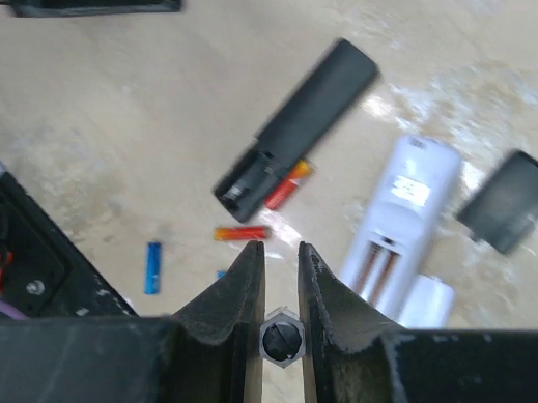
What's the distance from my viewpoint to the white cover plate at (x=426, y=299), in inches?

Estimated at 10.5 inches.

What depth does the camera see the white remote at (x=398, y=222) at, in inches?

10.1 inches.

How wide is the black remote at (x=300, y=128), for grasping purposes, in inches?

I'd put it at 1.6 inches.

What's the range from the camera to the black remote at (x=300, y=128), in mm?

About 290 millimetres.

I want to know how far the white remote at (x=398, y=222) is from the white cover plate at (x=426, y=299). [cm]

They're about 5.6 centimetres apart.

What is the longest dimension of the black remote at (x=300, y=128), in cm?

Around 14.8 centimetres, longest side.

